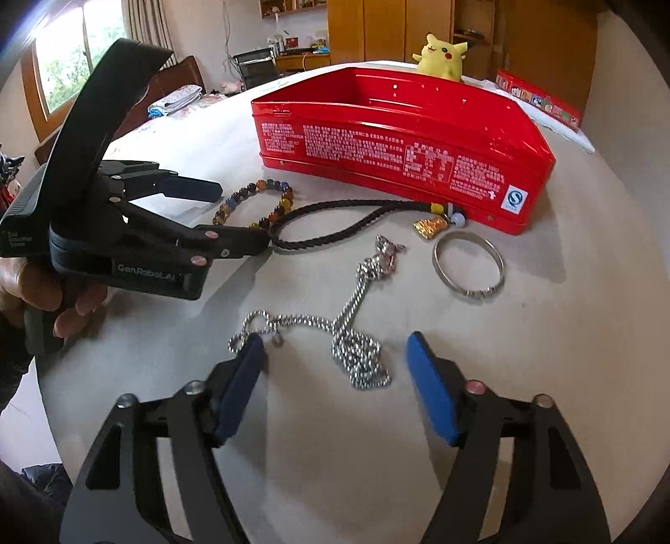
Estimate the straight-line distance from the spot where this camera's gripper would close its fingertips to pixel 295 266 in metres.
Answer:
0.051

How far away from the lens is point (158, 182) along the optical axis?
0.147 meters

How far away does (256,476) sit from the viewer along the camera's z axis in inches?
3.16

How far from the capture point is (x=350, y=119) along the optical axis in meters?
0.156

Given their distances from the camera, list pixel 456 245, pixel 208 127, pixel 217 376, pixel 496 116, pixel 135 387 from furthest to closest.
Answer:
pixel 208 127 > pixel 496 116 > pixel 456 245 > pixel 135 387 > pixel 217 376

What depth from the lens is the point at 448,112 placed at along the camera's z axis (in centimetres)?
28.4

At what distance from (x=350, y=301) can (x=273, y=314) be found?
40 mm

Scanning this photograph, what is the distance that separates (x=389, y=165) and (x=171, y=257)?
152 mm

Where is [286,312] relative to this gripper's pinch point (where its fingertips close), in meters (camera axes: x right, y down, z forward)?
(-0.027, -0.017, 0.001)

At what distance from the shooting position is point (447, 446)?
0.085 m

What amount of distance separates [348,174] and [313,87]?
15.6cm

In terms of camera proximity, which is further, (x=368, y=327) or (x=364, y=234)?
(x=364, y=234)

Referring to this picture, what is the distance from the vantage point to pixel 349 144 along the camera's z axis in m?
0.173

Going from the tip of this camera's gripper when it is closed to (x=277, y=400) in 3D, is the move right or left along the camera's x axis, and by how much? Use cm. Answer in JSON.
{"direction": "left", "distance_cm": 2.7}

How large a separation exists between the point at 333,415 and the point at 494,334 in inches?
3.61

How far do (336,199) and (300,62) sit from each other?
2.723 meters

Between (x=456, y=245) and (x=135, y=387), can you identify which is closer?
(x=135, y=387)

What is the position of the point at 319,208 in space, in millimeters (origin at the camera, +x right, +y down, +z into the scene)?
(-12, -47, 178)

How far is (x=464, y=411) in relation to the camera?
2.52 inches

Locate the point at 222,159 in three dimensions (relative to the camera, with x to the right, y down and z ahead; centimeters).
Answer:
(-12.6, -12.7, 24.5)

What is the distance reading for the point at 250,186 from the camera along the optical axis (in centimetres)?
19.6

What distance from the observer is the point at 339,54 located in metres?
1.708

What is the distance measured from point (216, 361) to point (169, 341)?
0.115ft

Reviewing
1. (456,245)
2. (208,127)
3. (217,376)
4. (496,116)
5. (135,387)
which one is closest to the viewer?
(217,376)

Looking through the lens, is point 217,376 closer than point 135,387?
Yes

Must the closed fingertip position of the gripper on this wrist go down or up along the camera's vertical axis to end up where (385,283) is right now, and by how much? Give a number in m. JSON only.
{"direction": "up", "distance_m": 0.031}

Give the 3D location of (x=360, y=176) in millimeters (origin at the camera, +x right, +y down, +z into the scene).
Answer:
(19, -76, 190)
